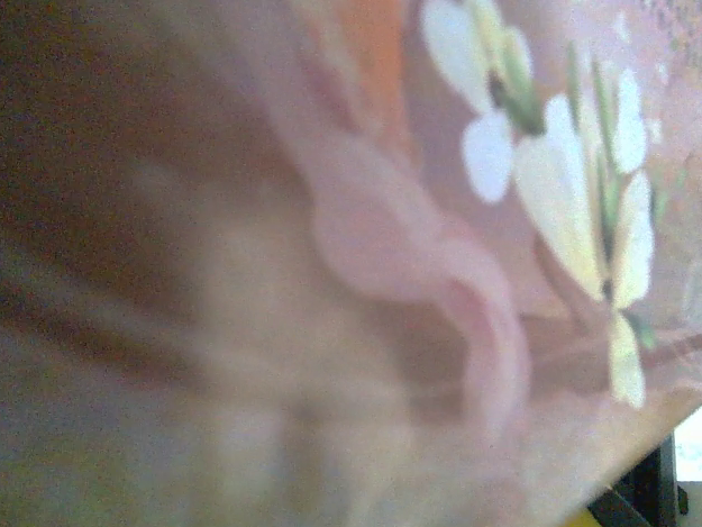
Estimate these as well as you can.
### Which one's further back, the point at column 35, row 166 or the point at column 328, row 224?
It would be the point at column 328, row 224.

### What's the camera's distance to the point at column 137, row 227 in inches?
3.0 in or so.

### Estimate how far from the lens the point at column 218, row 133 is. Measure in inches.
I'd estimate 3.3 in.

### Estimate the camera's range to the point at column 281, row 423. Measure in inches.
Maybe 3.1 in.

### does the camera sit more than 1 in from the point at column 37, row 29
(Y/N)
Y

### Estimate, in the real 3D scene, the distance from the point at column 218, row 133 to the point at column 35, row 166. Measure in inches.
The distance is about 1.2 in.

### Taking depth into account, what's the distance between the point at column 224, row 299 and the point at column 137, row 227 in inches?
About 0.8 in apart.

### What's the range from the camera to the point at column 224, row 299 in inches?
Around 3.2 in.

